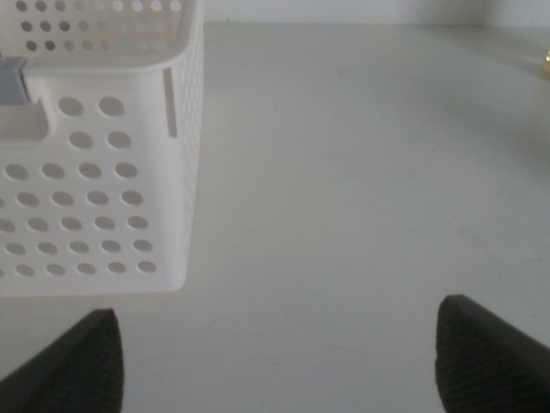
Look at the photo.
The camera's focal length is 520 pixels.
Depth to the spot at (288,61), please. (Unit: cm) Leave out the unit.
51

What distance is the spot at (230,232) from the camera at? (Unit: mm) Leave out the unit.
314

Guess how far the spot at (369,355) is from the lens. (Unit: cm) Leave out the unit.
25

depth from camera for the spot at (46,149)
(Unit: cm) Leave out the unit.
21

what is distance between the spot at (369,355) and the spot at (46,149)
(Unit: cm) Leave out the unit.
17

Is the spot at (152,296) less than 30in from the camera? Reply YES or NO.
YES

